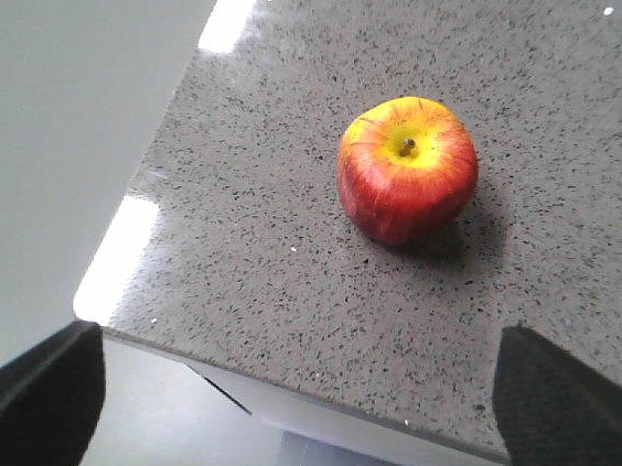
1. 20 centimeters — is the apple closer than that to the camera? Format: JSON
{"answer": false}
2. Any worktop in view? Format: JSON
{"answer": true}
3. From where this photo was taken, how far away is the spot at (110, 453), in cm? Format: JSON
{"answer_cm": 108.0}
